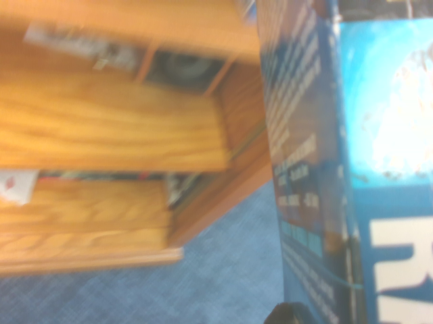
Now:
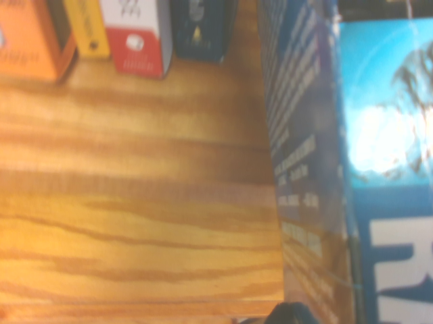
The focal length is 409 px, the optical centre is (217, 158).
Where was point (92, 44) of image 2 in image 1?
out of view
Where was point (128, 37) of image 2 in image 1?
out of view
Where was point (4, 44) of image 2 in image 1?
out of view
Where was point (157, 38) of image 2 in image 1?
out of view
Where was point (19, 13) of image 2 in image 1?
out of view
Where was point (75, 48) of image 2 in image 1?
out of view
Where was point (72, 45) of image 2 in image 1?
out of view
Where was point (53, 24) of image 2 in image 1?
out of view
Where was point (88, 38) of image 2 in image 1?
out of view
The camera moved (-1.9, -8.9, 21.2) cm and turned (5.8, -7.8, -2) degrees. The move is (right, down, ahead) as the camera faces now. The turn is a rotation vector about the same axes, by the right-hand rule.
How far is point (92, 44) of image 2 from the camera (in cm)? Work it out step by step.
Match in image 1: out of view, so can't triangulate
Depth by eye ≈ 17.5 cm
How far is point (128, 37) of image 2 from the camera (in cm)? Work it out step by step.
Match in image 1: out of view, so can't triangulate
Depth by eye ≈ 16.7 cm
